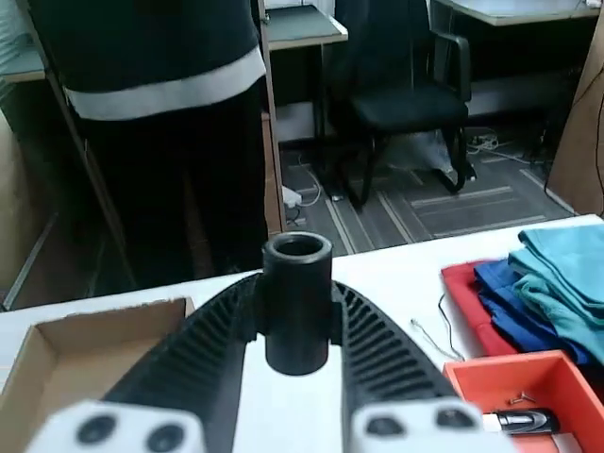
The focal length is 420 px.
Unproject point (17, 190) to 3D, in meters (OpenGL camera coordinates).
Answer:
(-0.853, 0.106, -1.239)

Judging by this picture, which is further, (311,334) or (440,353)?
(440,353)

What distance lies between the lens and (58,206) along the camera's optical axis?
1463 millimetres

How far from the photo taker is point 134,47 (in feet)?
2.319

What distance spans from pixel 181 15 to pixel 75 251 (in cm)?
113.2

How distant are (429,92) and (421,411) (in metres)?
1.691

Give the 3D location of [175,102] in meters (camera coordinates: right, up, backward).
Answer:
(-0.245, 0.225, -0.772)

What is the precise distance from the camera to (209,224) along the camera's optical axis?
1011 millimetres

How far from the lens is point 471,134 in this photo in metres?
2.028

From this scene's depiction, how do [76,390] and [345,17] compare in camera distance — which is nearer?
[76,390]

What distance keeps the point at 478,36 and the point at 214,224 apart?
1423 millimetres

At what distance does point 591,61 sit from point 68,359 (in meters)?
1.710

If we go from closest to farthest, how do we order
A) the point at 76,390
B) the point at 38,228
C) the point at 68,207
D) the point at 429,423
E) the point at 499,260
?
the point at 429,423 < the point at 76,390 < the point at 499,260 < the point at 38,228 < the point at 68,207

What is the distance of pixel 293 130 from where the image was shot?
1938 mm

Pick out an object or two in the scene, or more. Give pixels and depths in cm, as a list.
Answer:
- black sleeve [297,274]: 12.7 cm
- orange tray [529,382]: 35.8 cm

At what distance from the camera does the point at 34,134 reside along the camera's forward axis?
1398 mm

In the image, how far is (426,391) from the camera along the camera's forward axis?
8.7 cm

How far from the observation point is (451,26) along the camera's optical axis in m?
1.724
